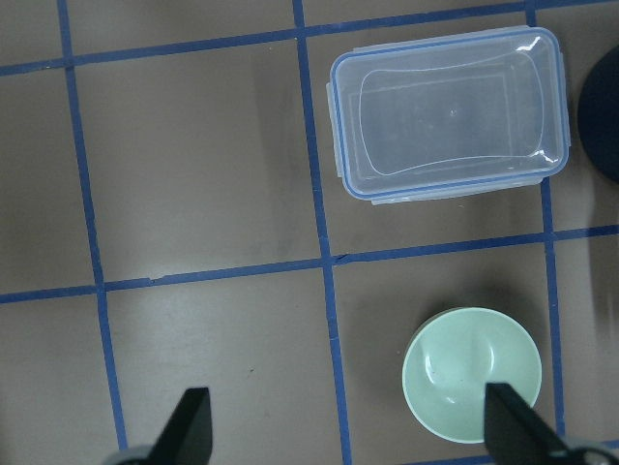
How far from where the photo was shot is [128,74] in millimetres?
467

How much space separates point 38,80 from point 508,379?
0.582 metres

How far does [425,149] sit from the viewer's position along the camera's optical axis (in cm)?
39.5

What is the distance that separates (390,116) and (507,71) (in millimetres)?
109

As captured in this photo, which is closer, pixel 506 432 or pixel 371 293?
pixel 506 432

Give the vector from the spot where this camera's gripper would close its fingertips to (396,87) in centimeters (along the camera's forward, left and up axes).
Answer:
(23.1, -6.2, 18.4)

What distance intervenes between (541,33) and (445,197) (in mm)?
171

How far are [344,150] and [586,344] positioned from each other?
34.5cm

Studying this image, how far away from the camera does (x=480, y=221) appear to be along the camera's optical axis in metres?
0.477

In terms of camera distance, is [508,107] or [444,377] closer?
[508,107]

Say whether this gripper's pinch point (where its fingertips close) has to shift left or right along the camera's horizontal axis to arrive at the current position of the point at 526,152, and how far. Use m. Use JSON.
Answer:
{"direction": "right", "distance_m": 0.177}

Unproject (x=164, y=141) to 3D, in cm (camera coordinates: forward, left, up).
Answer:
(47.3, 15.4, 9.5)

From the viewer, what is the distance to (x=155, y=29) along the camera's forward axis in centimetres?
46.4

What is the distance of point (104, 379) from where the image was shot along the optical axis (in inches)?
19.42

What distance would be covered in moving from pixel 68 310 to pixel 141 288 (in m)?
0.084

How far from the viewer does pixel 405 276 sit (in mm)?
483

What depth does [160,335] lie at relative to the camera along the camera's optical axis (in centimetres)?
48.9

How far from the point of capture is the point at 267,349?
490 mm

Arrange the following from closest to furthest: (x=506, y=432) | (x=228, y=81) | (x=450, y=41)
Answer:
(x=506, y=432)
(x=450, y=41)
(x=228, y=81)

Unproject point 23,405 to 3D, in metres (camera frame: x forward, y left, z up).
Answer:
(0.497, 0.320, -0.192)

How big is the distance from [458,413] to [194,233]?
1.101 feet

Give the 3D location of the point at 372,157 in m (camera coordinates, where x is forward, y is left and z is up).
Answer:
(0.395, -0.054, 0.066)

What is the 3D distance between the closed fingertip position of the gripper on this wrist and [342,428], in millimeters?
373

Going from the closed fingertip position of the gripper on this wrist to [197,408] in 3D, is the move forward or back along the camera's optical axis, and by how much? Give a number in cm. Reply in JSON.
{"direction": "back", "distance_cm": 3.0}

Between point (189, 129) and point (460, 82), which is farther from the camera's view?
point (189, 129)

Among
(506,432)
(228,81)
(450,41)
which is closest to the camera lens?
(506,432)

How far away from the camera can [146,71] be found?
18.38 inches
